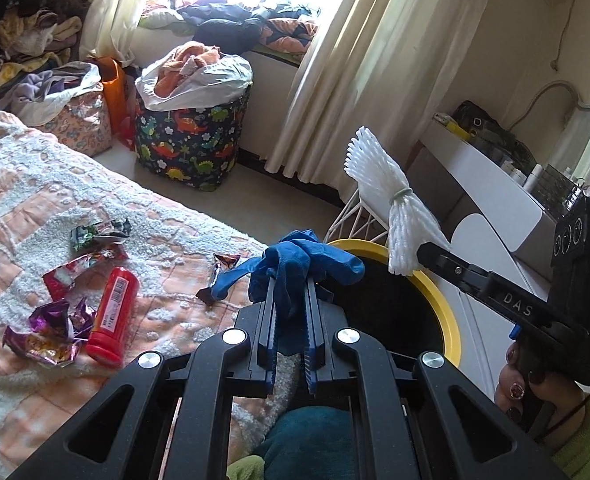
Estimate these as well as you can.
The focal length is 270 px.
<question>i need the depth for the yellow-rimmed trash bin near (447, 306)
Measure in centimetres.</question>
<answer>40.5cm</answer>
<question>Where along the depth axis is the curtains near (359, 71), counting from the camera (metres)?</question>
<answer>1.050m</answer>
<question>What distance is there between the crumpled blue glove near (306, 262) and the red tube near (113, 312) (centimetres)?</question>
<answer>18.3cm</answer>
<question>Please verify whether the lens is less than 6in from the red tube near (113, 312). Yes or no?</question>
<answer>no</answer>
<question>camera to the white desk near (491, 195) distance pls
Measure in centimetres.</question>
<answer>65.7cm</answer>
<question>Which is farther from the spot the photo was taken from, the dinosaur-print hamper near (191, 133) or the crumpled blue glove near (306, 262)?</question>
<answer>the dinosaur-print hamper</answer>
